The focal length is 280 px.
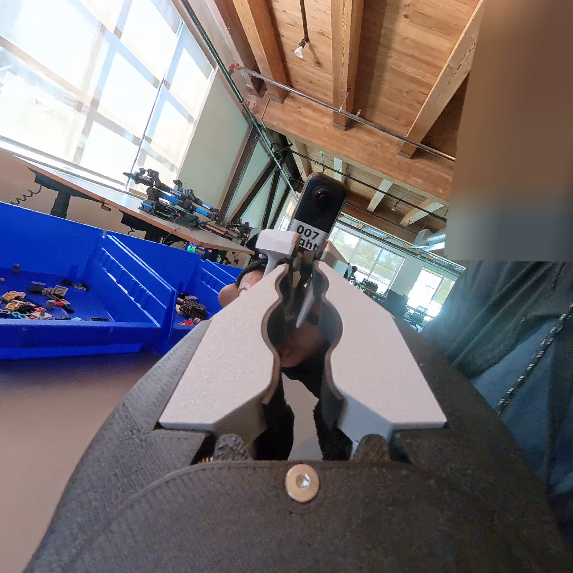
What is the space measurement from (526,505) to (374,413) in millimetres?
30

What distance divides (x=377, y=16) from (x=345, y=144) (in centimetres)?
201.0

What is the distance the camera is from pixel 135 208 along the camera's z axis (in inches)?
85.00

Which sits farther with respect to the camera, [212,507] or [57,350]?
[57,350]

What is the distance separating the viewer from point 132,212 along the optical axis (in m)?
1.94

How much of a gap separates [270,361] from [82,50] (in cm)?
371.1

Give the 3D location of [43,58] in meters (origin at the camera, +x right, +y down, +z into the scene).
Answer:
(-1.918, -1.806, 2.391)

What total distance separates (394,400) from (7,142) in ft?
11.29

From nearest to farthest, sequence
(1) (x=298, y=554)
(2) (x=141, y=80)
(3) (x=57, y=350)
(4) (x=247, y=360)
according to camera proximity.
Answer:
(1) (x=298, y=554) < (4) (x=247, y=360) < (3) (x=57, y=350) < (2) (x=141, y=80)

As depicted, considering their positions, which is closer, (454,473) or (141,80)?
(454,473)

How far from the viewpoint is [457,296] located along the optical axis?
364mm

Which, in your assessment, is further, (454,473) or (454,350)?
(454,350)

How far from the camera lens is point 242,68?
3.98 meters

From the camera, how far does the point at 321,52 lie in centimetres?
376.6

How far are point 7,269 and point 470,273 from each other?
697 millimetres

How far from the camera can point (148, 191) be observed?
226.5 centimetres

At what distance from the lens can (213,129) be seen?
4687mm

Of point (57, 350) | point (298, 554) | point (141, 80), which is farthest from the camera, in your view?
point (141, 80)

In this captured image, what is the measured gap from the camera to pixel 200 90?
4051mm

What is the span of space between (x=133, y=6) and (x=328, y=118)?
3028mm

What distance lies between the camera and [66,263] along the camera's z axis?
531 mm

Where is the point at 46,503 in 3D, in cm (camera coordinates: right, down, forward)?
(-16.3, 14.9, 19.5)

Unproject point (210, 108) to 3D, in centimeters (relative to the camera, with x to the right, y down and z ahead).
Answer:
(-113.3, -269.2, 439.2)
